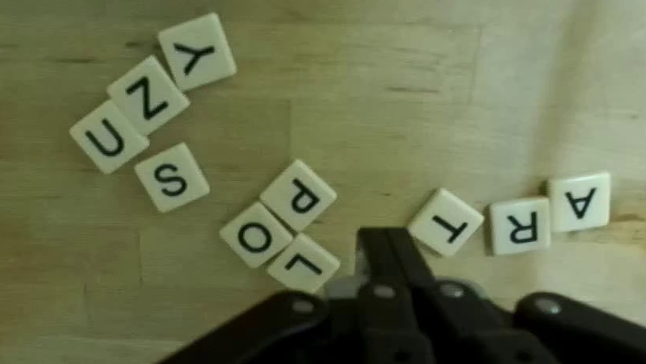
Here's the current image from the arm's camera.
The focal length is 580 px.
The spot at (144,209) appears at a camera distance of 195 mm.
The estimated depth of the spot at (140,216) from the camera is 196 mm.
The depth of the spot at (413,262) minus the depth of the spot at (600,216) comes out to -54 mm.
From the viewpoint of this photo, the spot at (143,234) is 198 mm away.
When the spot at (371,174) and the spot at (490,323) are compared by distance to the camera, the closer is the spot at (490,323).
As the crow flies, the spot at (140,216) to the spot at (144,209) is 3 mm.
